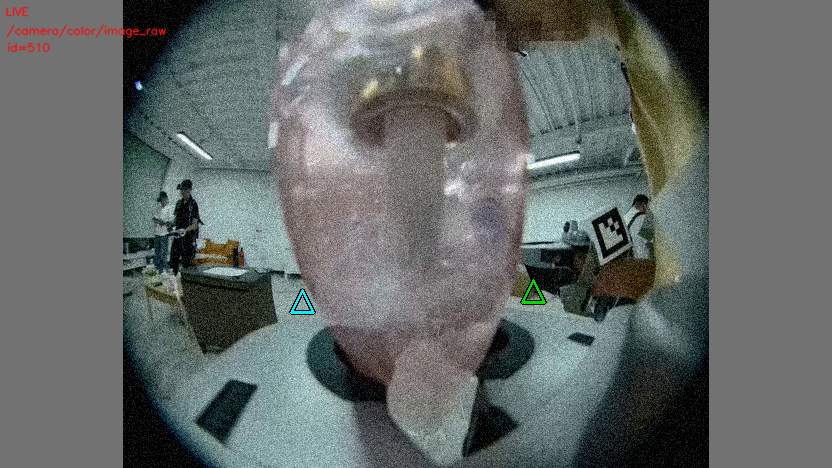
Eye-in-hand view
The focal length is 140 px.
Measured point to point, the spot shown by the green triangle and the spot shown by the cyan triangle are 14.5 ft apart.
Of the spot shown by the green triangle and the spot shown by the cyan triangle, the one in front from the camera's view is the spot shown by the cyan triangle.
